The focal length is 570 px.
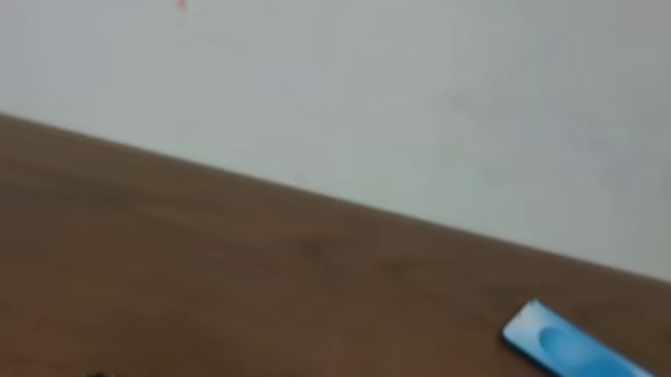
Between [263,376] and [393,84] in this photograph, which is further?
[393,84]

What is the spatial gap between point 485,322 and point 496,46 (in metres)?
0.26

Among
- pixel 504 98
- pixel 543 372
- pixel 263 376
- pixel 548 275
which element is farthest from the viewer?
pixel 548 275

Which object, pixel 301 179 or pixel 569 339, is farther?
pixel 301 179

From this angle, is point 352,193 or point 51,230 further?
point 352,193

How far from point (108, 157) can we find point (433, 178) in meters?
0.34

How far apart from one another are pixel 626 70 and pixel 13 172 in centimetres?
58.9

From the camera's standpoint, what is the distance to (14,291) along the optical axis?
1.424 feet

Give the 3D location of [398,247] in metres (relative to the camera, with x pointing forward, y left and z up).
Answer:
(0.584, -0.067, -0.062)

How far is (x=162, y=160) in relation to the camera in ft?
2.07

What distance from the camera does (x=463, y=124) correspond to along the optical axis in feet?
1.90

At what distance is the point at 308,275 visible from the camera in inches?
20.40

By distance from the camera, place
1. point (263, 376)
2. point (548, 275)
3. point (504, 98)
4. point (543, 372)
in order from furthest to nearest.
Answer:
point (548, 275) → point (504, 98) → point (543, 372) → point (263, 376)

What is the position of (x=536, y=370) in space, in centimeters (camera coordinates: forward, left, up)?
(47.0, -17.7, -16.0)

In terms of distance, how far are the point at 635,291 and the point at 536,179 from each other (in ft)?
0.59

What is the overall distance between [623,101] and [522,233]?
0.18 metres

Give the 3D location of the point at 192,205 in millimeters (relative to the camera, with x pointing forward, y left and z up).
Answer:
(570, 138, -18)

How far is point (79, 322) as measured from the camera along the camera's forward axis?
1.382 ft

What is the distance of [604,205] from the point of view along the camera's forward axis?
604 mm

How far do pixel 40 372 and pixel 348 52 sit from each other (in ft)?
1.22

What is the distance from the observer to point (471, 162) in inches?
23.56

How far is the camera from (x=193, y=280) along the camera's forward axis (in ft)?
1.58

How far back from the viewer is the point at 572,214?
2.014 feet
